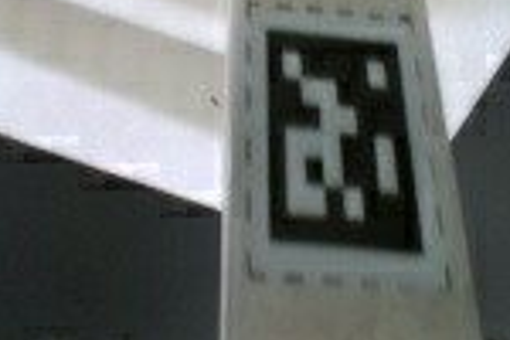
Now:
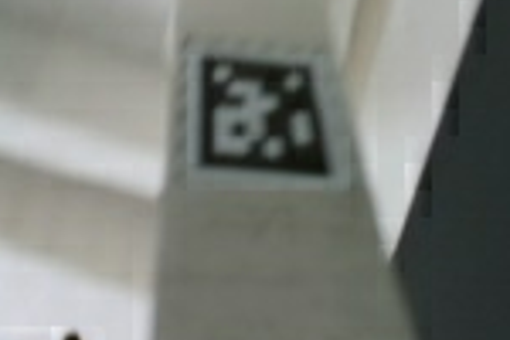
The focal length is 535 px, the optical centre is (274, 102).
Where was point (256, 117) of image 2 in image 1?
[334, 145]
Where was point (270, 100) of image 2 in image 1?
[349, 115]
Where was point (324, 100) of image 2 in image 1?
[411, 110]
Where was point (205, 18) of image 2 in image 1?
out of view
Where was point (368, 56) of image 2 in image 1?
out of view
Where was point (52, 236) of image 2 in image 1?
[99, 64]
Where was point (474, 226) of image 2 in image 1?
out of view
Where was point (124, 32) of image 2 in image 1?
out of view
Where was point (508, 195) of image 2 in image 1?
out of view
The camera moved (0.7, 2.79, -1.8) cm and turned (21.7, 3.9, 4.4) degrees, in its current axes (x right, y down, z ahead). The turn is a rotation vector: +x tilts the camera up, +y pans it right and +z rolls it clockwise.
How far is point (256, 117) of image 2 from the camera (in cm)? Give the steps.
Match in image 1: (334, 145)
Lens distortion: small, but non-square pixels can throw off triangulation
Depth by eye ≈ 8.5 cm
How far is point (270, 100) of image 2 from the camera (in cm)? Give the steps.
Match in image 1: (349, 115)
Lens distortion: small
Without the rotation = (349, 115) rotated by (-21.7, -3.9, -4.4) degrees = (326, 324)
Shift in y = 324 − 100 = 224 px
Pixels from centre = 324 − 102 = 222 px
Depth = (focal length × move down − pixels from centre × move ahead) / shift = (535 × 2.79 − 222 × (-1.8)) / 224 = (1492.65 − (-399.6)) / 224 = 1892.25 / 224 = 8.4 cm
